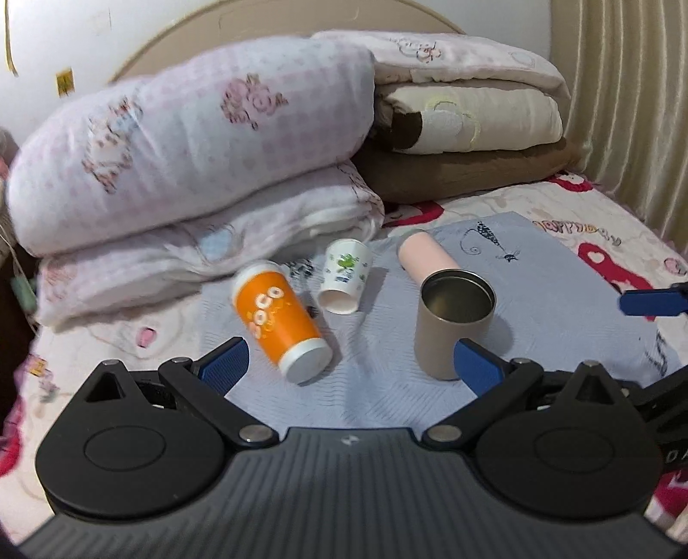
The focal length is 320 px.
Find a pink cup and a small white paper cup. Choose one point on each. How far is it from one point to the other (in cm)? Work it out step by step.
Pink cup: at (426, 256), depth ≈ 41.4 cm
Small white paper cup: at (344, 275), depth ≈ 39.1 cm
Gap in the image plane ≈ 11.0 cm
Depth gap = 41.4 - 39.1 = 2.3 cm
Straight-line distance = √(gap in the image plane² + depth gap²) = √(11.0² + 2.3²) = 11.2 cm
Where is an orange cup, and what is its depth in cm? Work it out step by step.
Pixel: (280, 323)
Edges: (255, 339), (304, 307)
Size in pixels = √((304 - 255)² + (339 - 307)²) = 59 px
True size ≈ 6.6 cm
Distance from the camera = focal length × true size / size in pixels = 320 × 6.6 / 59 = 35.8 cm
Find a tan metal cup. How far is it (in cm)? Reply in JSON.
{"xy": [452, 327], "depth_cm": 26.1}
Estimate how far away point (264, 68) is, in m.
0.357
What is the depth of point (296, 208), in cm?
46.0
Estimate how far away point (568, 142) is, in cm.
67.8
